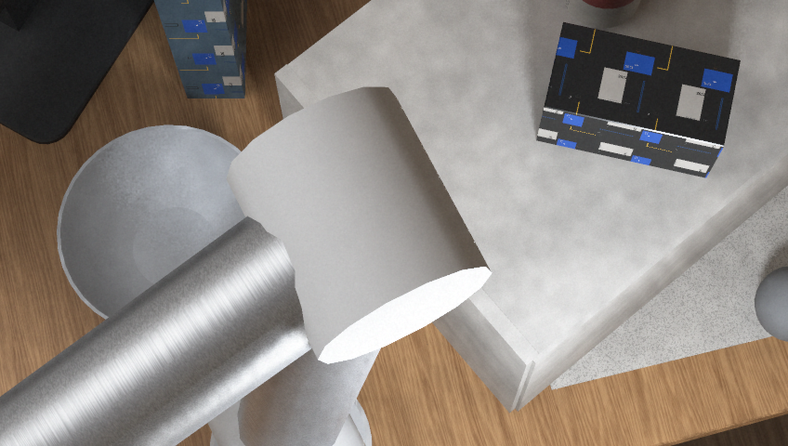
Now determine: the box at pixel column 638, row 100 or the bowl, which is farther from the camera?
A. the box
B. the bowl
-> B
Does the box at pixel column 638, row 100 stretch wider than 0.3 meters?
A. No
B. Yes
-> A
